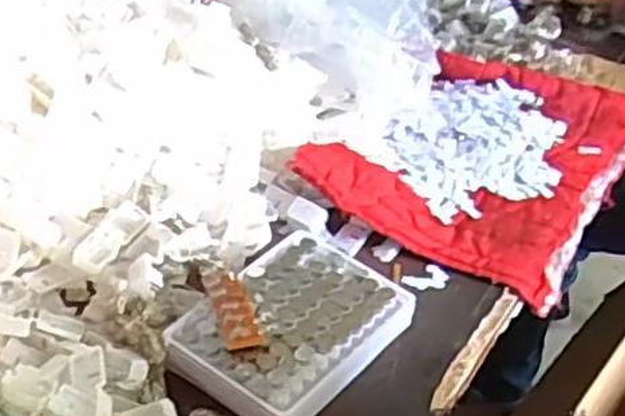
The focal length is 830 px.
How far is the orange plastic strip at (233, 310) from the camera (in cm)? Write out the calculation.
Opposite edges: (220, 268), (246, 351)
Real size ≈ 5.0 cm
Apparent size = √((246 - 220)² + (351 - 268)²) = 87 px
Depth = focal length × real size / apparent size = 830 × 5.0 / 87 = 47.7 cm
